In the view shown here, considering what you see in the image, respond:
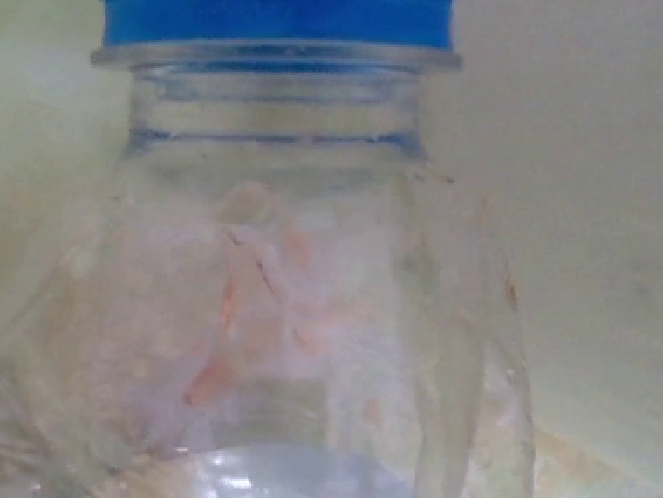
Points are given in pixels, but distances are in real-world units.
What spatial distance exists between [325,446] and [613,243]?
0.277 feet

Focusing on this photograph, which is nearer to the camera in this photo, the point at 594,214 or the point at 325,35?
the point at 325,35

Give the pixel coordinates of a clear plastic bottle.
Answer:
[241, 404]

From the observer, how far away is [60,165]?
91 mm

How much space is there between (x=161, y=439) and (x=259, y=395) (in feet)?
0.04

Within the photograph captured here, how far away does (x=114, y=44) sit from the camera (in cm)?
7.6

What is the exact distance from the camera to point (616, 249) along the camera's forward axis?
0.13 meters

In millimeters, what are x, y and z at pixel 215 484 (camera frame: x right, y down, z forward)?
(-11, 23, 63)

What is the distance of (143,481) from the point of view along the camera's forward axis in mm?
63

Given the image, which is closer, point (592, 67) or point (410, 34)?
point (410, 34)

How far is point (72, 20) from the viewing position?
3.46 inches

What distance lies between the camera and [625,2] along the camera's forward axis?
115mm

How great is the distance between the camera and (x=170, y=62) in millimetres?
75

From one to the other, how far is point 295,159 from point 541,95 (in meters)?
0.07

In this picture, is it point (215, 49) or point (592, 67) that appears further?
point (592, 67)

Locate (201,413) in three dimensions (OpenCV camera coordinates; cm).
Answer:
(-1.3, 1.7, 6.7)

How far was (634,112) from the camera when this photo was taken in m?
0.12
